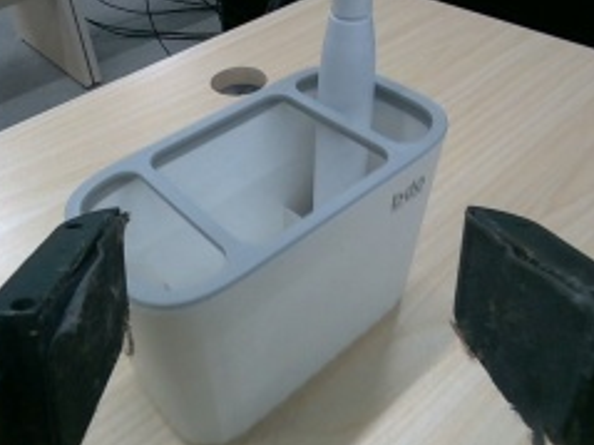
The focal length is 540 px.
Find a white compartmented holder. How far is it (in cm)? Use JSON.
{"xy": [267, 272], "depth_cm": 17.5}
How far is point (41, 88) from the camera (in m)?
1.70
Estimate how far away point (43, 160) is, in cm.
39.7
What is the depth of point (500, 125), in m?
0.41
